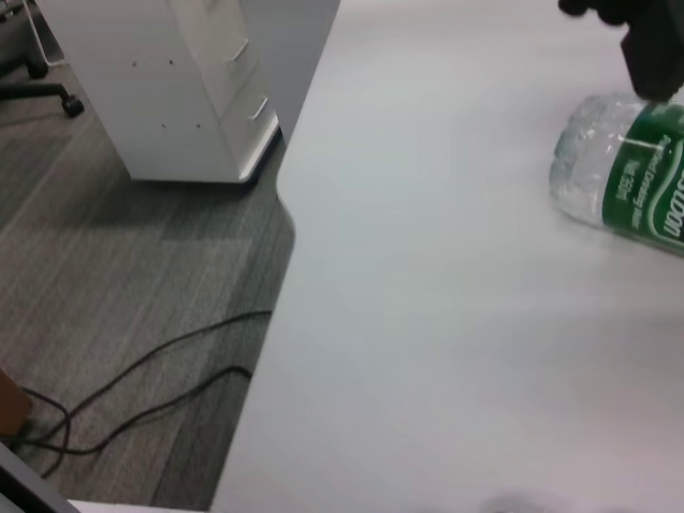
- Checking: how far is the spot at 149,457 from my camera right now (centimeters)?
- About 119.9 centimeters
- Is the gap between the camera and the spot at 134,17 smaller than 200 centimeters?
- Yes
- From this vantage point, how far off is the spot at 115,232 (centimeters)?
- About 169.8 centimeters
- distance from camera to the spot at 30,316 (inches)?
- About 60.5 inches
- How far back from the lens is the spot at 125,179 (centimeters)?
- About 186.0 centimeters
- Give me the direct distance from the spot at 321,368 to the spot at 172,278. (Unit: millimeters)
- About 1301 millimeters
